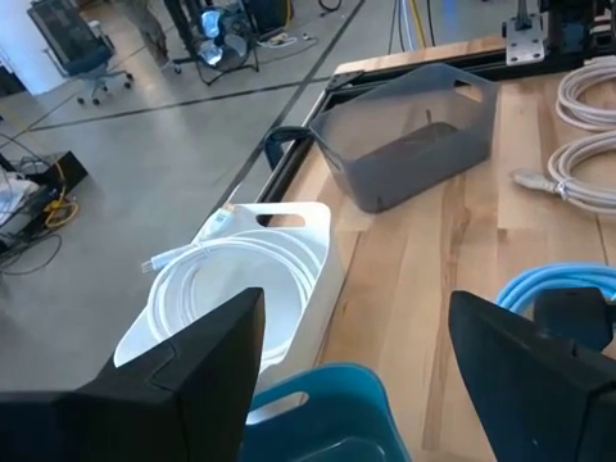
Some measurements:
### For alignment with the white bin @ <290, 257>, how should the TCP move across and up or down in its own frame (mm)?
left by 39 millimeters; down by 101 millimeters

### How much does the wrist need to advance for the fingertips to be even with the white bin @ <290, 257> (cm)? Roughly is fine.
about 27 centimeters

